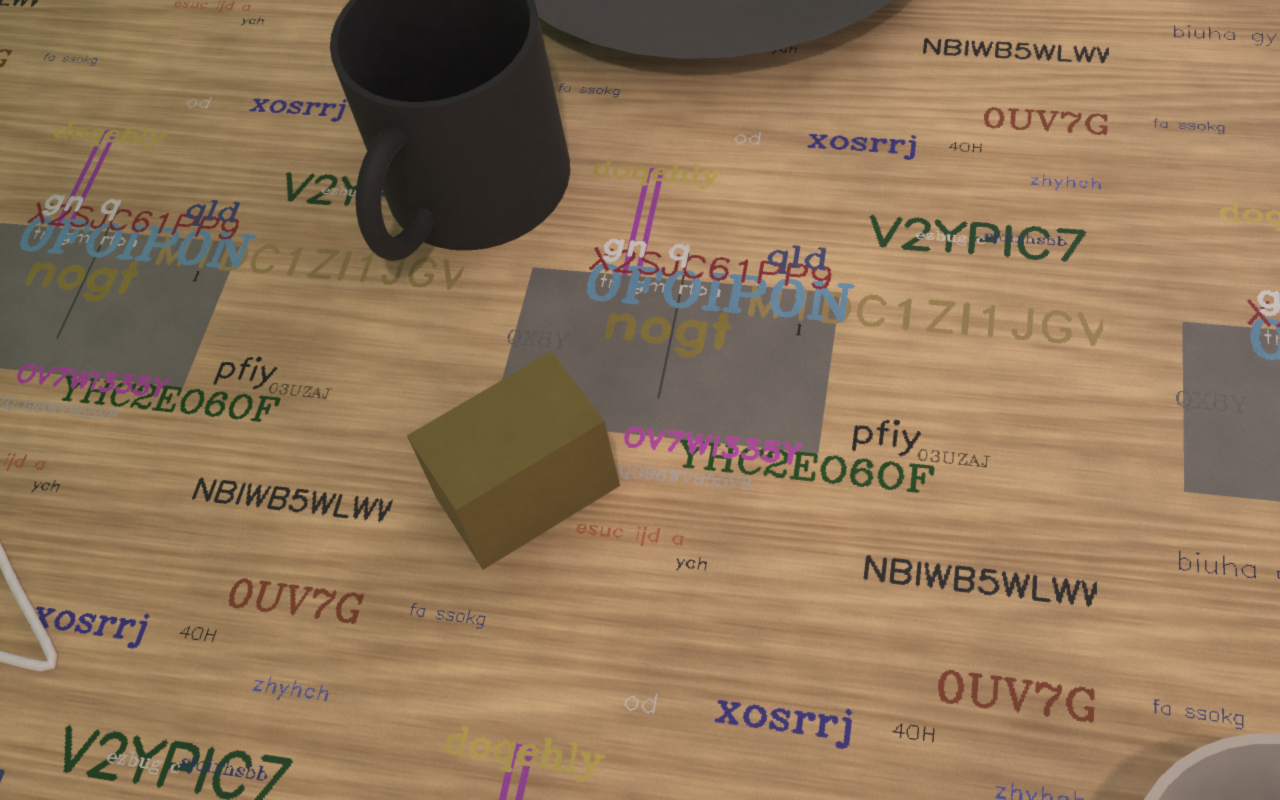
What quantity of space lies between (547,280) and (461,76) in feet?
0.363

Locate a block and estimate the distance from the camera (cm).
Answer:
(517, 459), 52.1 cm

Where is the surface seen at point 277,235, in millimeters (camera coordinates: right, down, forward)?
(-163, -74, 654)

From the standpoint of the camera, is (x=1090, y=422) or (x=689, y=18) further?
(x=689, y=18)

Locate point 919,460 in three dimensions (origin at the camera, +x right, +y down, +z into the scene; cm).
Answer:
(10.7, 2.3, 55.9)

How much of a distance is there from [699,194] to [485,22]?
11.9 cm

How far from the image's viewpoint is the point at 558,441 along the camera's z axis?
1.717 ft

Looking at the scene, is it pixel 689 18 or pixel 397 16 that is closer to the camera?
pixel 397 16

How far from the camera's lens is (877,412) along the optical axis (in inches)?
22.52

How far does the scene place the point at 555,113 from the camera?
0.620 meters

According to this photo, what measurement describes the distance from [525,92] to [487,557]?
186mm

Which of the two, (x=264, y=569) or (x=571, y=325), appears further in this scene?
(x=571, y=325)

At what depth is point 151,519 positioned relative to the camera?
1.907 feet

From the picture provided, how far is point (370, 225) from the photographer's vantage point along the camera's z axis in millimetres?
576

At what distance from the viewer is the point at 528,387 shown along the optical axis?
21.15 inches

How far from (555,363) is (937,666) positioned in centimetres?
17.6

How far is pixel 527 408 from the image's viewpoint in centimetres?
53.2

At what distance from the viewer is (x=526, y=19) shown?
23.87 inches
